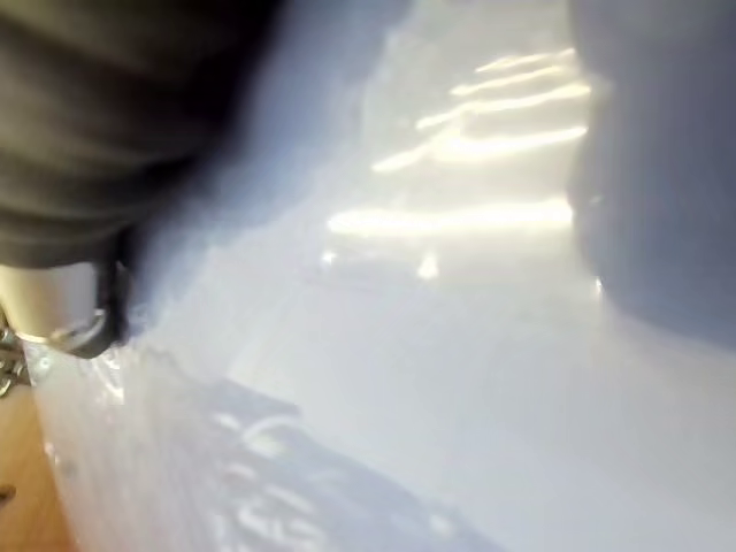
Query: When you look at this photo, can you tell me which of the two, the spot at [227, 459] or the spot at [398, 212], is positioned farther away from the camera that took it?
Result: Farther: the spot at [227, 459]
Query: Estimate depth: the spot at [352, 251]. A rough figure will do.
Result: Roughly 11 cm from the viewpoint.
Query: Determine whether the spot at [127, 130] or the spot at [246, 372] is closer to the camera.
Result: The spot at [127, 130] is the nearer one.
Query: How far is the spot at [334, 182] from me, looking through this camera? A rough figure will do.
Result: That's 11 cm.
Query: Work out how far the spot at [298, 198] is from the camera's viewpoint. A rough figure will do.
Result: Approximately 12 cm.
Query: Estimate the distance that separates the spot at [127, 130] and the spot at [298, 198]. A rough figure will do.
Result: The distance is about 6 cm.
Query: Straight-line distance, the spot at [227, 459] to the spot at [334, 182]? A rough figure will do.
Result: I'd say 14 cm.
